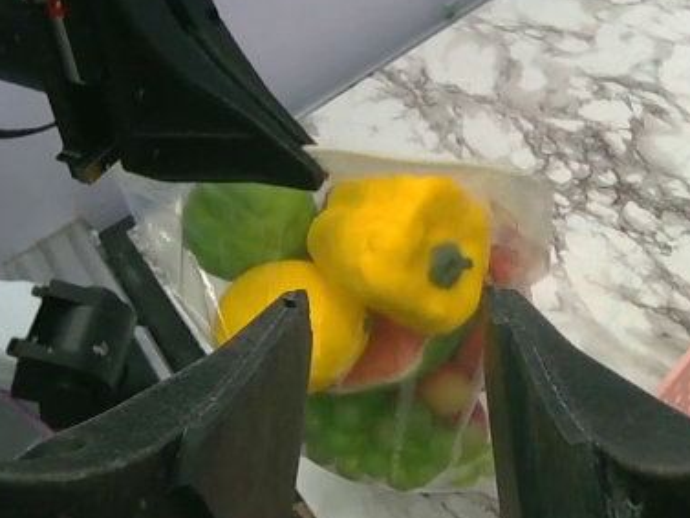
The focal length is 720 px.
The fingertips would draw level with the yellow pepper at pixel (405, 240) after a forward move of 10.5 cm.
Measured at the fingertips, my distance to the yellow fruit at pixel (339, 326) is 18.6 cm.
